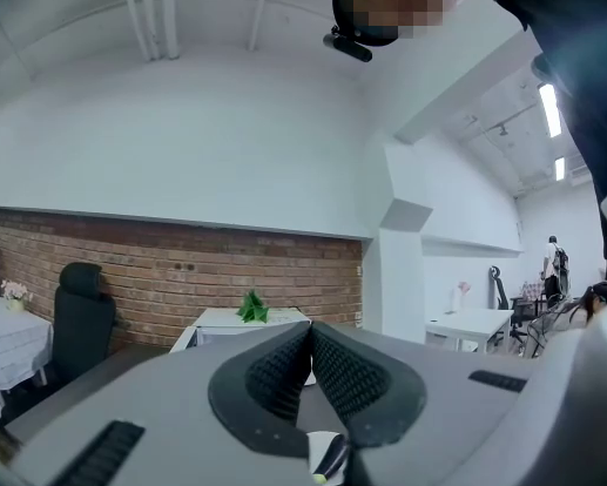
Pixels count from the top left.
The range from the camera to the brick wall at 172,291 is 81.3 centimetres.
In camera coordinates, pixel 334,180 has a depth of 109.8 centimetres.
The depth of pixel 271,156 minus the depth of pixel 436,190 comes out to -57.7 centimetres.
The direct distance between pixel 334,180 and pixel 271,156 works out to 41.8 centimetres.
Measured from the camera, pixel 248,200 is 89.8 centimetres away.
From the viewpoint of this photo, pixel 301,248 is 108.8 centimetres away.
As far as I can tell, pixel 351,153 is 119.8 centimetres from the camera.
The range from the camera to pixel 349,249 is 120.0 centimetres.
